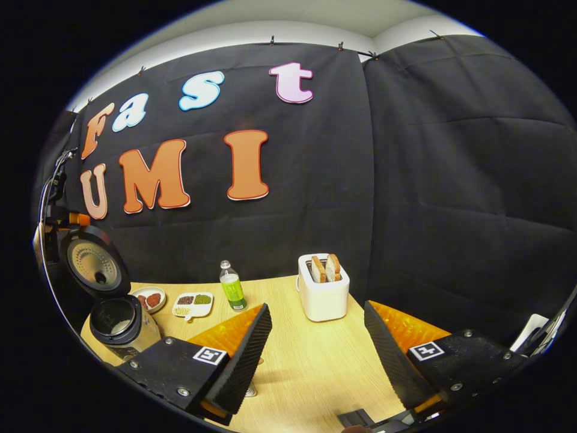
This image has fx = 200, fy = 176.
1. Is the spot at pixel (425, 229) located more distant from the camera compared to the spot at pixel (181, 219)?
no
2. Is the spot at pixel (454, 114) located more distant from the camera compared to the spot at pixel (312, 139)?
no
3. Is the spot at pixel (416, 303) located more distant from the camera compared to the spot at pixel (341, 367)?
yes
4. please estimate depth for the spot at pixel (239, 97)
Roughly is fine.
663 millimeters
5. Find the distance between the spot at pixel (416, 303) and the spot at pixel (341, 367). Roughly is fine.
545 millimeters
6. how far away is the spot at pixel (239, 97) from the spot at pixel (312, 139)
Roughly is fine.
397 millimeters
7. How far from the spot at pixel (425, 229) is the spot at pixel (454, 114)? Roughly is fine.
539 millimeters
